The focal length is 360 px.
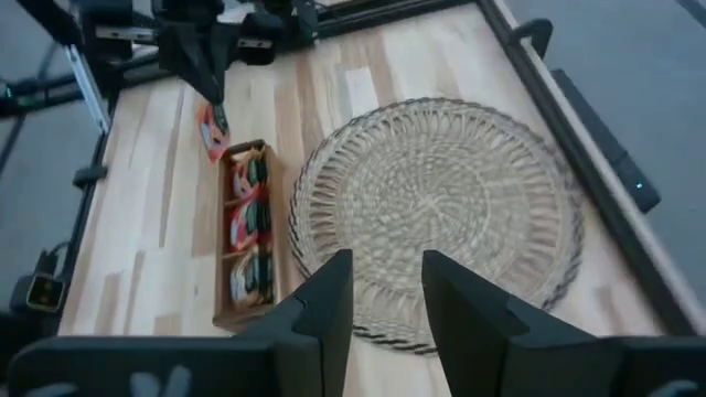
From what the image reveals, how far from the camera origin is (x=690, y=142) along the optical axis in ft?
4.81

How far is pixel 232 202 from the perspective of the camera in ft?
1.58

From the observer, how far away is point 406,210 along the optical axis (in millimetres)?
481

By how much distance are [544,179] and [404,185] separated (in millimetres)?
184

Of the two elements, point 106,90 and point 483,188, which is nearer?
point 483,188

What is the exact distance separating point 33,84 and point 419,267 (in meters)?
0.86

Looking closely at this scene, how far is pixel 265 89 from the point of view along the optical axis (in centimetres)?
65.0

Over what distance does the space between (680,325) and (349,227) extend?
1.220ft

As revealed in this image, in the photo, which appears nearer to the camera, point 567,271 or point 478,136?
point 567,271

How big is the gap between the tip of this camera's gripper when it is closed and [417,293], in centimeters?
33.4

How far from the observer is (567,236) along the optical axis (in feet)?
1.41

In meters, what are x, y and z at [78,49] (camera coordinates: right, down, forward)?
(-0.495, -0.273, 0.636)

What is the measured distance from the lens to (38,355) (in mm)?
37

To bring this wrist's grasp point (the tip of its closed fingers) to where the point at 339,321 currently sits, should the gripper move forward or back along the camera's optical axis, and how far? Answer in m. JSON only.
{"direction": "back", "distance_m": 0.032}

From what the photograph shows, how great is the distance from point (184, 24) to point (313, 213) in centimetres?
26.9

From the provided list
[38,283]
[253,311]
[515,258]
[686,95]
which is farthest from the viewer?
[686,95]

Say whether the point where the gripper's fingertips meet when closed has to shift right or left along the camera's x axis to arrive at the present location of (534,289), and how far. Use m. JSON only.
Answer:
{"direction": "right", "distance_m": 0.193}

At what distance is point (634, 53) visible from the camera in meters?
1.74

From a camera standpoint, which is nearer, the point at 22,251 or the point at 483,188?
the point at 483,188

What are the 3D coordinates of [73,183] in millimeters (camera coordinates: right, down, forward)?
(-483, -30, 608)

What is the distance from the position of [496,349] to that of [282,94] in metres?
0.63

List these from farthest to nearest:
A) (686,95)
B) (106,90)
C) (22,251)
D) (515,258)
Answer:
(686,95)
(106,90)
(22,251)
(515,258)

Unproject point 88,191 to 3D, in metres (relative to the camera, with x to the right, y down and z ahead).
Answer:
(-0.447, -0.017, 0.596)

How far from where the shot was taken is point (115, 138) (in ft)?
2.13

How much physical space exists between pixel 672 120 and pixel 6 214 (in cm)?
219.1

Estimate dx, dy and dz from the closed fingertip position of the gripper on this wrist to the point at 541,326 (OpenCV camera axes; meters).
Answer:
(0.022, 0.003, -0.047)

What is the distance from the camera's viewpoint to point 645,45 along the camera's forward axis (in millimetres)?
1749
